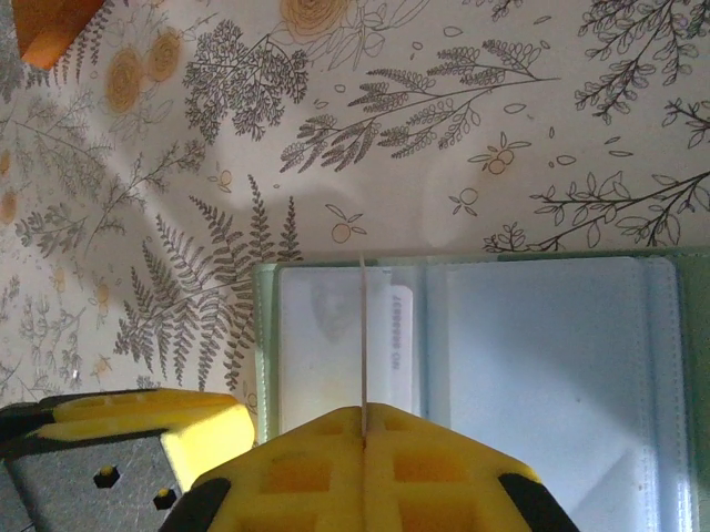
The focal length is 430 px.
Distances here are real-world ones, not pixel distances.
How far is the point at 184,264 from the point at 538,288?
6.81 inches

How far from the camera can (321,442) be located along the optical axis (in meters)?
0.07

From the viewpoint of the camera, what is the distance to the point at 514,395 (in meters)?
0.12

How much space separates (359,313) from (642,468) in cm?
9.0

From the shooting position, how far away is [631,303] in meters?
0.11

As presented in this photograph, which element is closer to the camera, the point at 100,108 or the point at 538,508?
the point at 538,508

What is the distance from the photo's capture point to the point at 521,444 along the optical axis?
0.401ft

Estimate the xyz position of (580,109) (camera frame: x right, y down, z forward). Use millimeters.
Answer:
(65, -46, 126)

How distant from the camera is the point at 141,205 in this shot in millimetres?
245

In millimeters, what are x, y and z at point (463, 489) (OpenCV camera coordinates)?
(15, 31, 60)

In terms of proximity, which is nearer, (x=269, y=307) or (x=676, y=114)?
(x=676, y=114)

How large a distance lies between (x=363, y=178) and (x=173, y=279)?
124 millimetres

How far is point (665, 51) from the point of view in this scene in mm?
116

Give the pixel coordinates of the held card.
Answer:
[363, 333]

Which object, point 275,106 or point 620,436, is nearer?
point 620,436

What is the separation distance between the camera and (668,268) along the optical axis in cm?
10.8

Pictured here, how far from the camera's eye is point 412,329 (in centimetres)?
14.0
